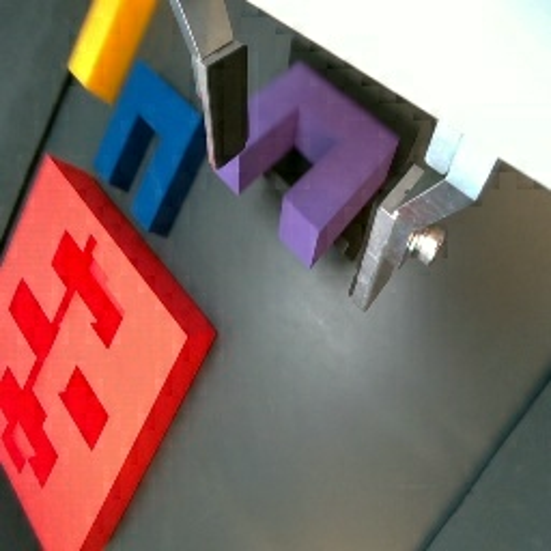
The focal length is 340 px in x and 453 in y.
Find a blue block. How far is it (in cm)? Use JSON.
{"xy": [147, 108], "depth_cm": 34.2}
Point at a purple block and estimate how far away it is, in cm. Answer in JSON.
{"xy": [351, 153], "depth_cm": 23.9}
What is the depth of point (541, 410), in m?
0.228
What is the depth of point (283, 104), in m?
0.256
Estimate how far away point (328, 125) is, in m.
0.250
